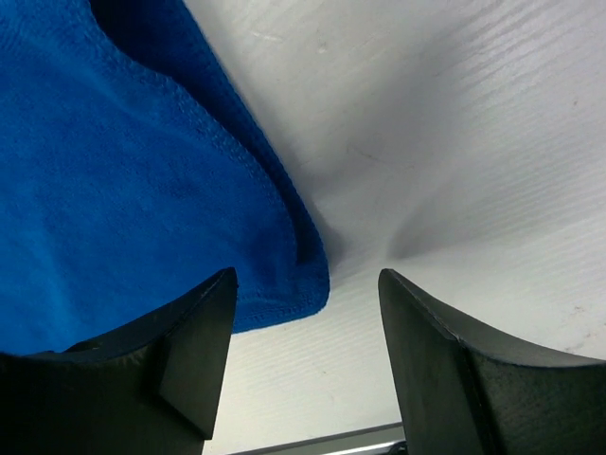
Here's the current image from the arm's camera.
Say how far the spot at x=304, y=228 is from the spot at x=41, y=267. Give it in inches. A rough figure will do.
Close to 5in.

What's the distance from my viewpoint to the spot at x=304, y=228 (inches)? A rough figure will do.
Around 6in.

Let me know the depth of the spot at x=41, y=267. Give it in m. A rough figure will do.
It's roughly 0.18m from the lens.

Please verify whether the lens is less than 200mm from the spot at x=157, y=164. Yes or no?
yes

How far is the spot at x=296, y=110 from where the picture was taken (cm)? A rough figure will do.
Estimated at 12cm.

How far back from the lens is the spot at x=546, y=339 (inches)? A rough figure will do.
The depth is 7in.

